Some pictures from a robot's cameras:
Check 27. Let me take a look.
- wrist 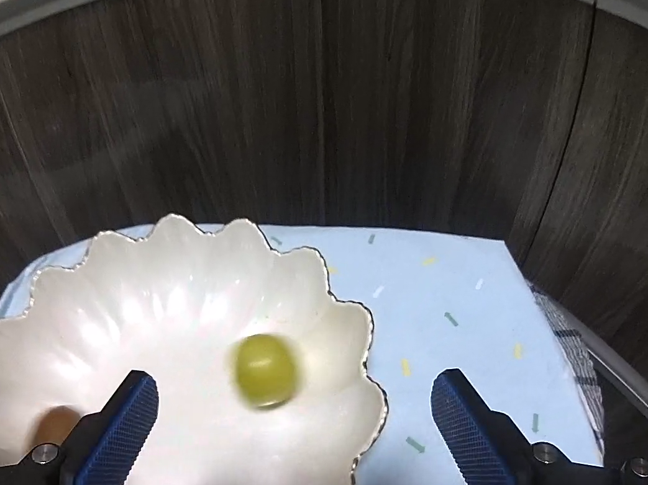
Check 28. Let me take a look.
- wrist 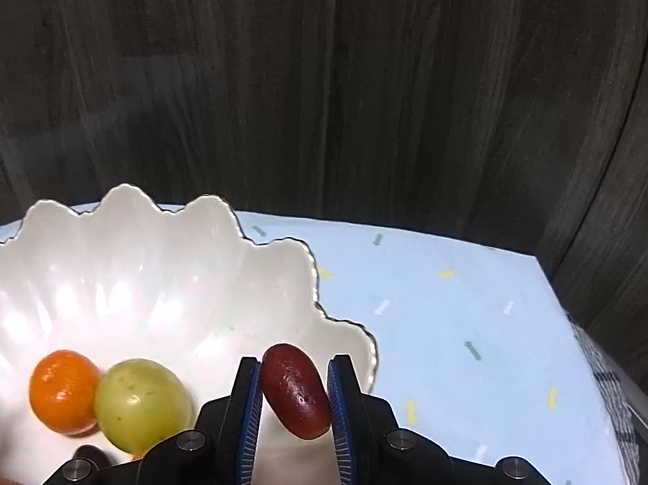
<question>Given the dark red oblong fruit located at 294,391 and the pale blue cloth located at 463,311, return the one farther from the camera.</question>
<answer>pale blue cloth</answer>
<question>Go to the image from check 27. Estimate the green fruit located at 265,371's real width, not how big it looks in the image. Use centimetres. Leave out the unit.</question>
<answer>4.4</answer>
